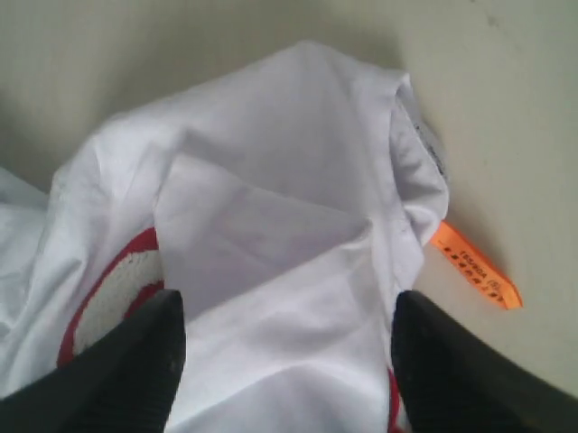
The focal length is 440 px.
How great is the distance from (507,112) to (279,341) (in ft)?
0.559

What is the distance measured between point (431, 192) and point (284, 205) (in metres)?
0.071

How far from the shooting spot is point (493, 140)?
237mm

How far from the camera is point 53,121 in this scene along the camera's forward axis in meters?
0.263

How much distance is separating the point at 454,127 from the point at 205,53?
0.489 ft

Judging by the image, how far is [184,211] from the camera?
0.202m

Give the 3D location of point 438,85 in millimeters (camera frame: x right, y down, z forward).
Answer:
(83, -63, 247)

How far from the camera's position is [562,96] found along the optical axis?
23.9 centimetres

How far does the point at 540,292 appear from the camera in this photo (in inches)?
8.49

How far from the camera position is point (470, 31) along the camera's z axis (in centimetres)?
25.3

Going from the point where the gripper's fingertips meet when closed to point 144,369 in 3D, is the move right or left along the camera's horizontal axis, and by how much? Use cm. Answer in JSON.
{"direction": "left", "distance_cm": 2.8}

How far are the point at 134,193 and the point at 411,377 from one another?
0.160 meters

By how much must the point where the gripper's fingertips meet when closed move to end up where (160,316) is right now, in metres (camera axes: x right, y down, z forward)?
(-0.028, -0.006, -0.021)

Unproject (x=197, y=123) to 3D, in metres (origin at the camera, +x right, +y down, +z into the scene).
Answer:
(-0.045, -0.037, 0.220)

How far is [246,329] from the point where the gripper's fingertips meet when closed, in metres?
0.061

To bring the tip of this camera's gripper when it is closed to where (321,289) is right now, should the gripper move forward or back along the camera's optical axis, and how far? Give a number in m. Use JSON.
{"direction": "forward", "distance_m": 0.061}

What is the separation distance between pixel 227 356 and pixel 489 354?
0.367 feet

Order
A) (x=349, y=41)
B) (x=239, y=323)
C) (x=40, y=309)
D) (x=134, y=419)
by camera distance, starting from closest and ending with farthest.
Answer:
(x=134, y=419)
(x=239, y=323)
(x=40, y=309)
(x=349, y=41)

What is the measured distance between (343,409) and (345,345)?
2.6 cm

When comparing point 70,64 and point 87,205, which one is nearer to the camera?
point 87,205

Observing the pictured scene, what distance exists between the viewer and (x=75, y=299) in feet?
0.661

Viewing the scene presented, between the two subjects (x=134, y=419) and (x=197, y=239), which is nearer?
(x=134, y=419)

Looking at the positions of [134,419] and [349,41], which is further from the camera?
[349,41]

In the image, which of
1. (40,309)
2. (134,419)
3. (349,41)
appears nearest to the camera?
(134,419)

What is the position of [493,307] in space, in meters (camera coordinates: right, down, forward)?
(0.099, 0.052, 0.216)

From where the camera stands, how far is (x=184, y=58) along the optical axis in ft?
0.876

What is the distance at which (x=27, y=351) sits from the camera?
0.658 feet
